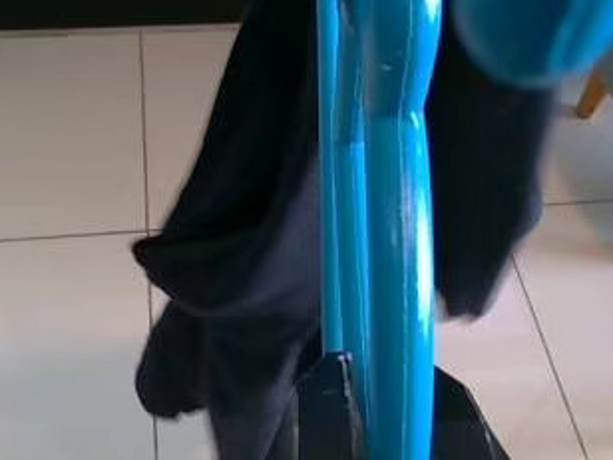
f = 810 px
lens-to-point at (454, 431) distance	78 mm
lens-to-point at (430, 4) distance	70 mm
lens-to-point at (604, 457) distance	1006 mm
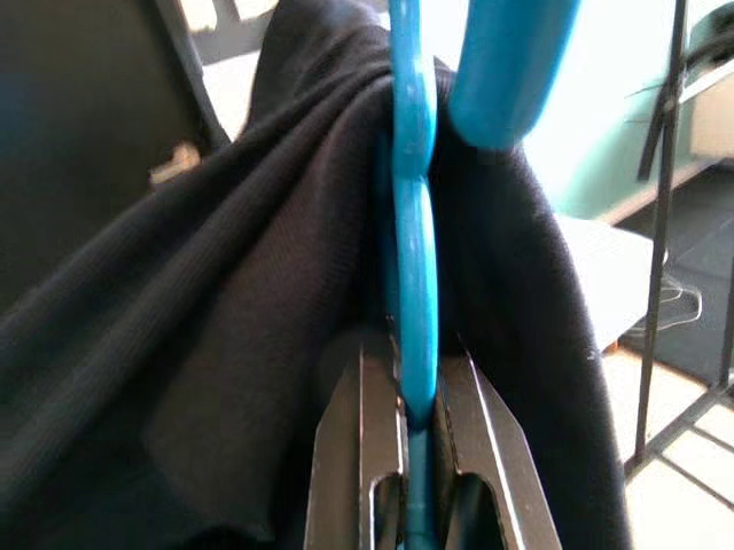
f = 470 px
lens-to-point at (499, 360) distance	96 mm
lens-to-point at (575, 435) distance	91 mm
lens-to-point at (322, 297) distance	87 mm
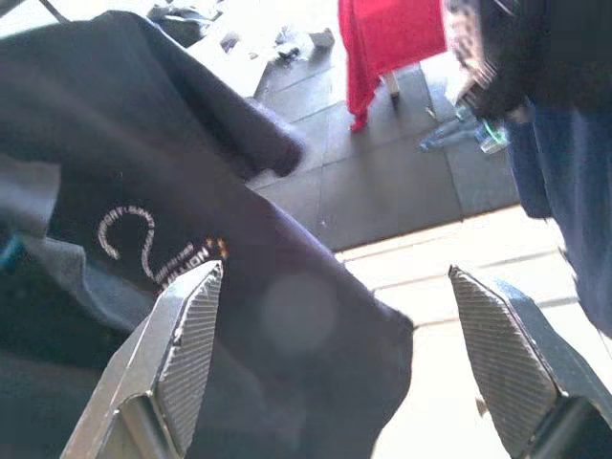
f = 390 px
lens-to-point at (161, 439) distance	71 mm
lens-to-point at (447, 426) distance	806 mm
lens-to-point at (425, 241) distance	1082 mm
